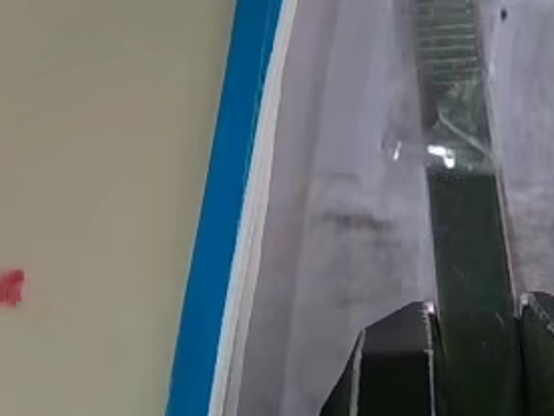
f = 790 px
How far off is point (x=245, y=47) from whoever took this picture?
13.1 centimeters

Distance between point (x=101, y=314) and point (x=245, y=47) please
4.8 centimeters

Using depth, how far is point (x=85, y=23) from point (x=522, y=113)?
7.2 centimeters

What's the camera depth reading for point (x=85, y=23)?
13.4 centimeters

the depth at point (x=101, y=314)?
12.0 centimeters

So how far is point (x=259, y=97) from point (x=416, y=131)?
2.5 centimeters

